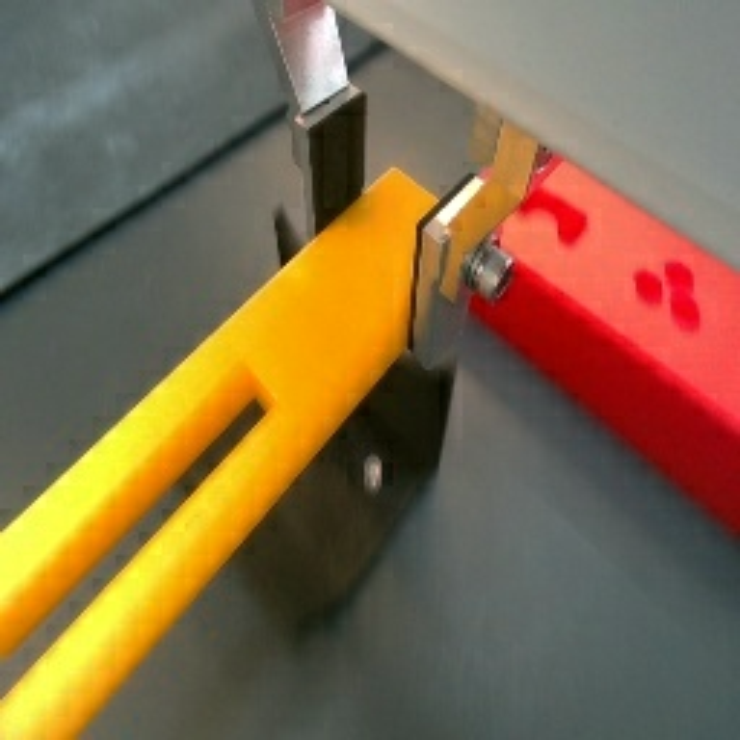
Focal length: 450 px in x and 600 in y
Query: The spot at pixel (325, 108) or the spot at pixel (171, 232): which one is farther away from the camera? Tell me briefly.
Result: The spot at pixel (171, 232), by depth.
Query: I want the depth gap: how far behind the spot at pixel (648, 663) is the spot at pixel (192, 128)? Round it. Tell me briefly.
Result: Approximately 18 centimetres.
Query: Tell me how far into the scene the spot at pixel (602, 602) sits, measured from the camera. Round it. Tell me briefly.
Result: I'd say 22 centimetres.
